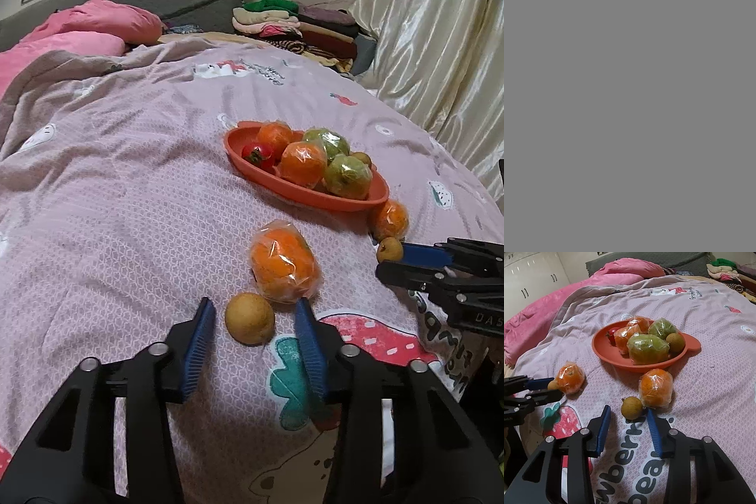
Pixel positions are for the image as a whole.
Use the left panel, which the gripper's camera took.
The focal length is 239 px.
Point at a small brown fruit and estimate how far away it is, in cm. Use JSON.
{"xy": [249, 317], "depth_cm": 10.8}
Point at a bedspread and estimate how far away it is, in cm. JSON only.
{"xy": [117, 217], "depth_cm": 13.9}
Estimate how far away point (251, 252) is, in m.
0.13
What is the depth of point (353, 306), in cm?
14.3
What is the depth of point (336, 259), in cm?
16.2
